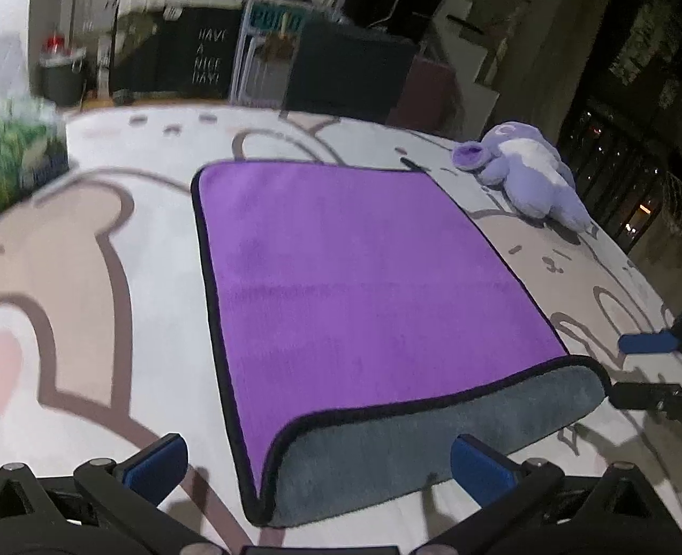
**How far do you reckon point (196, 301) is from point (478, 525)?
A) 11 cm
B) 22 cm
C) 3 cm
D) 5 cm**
B

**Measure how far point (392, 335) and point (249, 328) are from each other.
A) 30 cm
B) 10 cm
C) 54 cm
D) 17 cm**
B

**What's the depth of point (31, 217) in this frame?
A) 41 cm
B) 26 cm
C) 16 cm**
B

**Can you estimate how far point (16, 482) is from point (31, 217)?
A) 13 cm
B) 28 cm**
B

